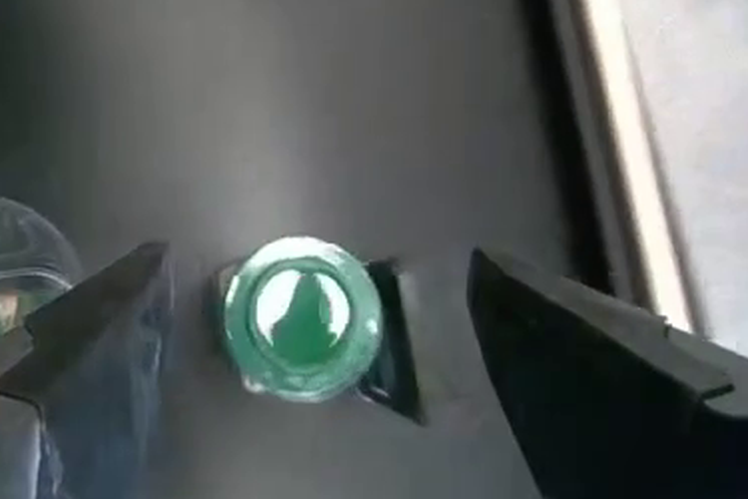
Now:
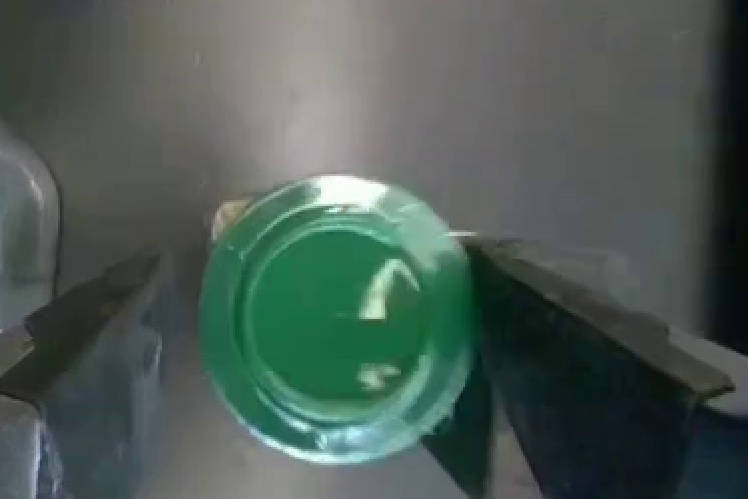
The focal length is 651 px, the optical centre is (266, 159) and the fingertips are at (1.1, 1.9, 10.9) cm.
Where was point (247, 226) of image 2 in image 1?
[240, 283]
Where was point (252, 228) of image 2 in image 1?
[243, 283]
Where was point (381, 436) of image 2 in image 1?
[337, 378]
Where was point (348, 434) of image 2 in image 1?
[318, 379]
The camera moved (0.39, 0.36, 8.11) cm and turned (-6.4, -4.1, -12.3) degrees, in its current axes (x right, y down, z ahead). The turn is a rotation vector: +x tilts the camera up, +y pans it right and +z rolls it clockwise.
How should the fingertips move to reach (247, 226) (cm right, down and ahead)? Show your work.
Same point in image 1: (240, 283)
Lens distortion: small
Without the rotation = (240, 283) rotated by (6.4, 4.1, 12.3) degrees = (269, 206)
Disparity in x = 269 - 247 = 22 px
Pixels from centre = 269 - 266 = 3 px
Depth = (focal length · move right - pixels from centre · move ahead) / disparity = (651 · 0.39 - 3 · 8.11) / 22 = (253.89 - 24.33) / 22 = 229.56 / 22 = 10.4 cm
Right of the camera = (x - centre x) · depth / focal length = (247 - 266) · 10.4 / 651 = -0.3 cm
Down from the camera = (y - centre y) · depth / focal length = (226 - 159) · 10.4 / 651 = 1.1 cm
From the fingertips = (right, down, depth) - fingertips = (-0.3, 1.1, 10.4) - (1.1, 1.9, 10.9) = (-1.4, -0.8, -0.5) cm
Between the fingers? yes
